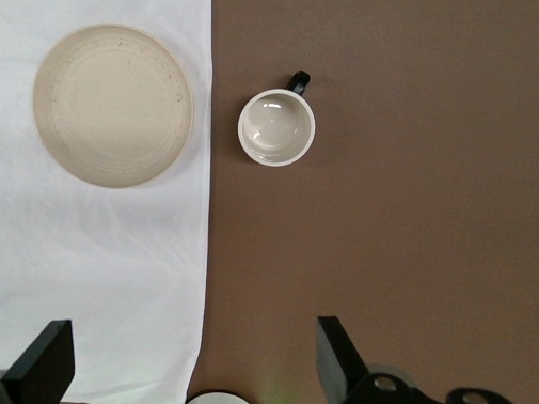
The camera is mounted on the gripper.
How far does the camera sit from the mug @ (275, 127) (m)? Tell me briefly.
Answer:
The mug @ (275, 127) lies at roughly 0.588 m from the camera.
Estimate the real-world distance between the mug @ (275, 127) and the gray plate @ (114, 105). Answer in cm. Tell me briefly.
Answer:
From the mug @ (275, 127) to the gray plate @ (114, 105) it is 23.1 cm.
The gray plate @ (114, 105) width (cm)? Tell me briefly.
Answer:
Edge to edge, the gray plate @ (114, 105) spans 22.5 cm.
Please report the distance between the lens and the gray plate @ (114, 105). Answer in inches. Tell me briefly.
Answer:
In camera coordinates, the gray plate @ (114, 105) has a depth of 23.0 in.
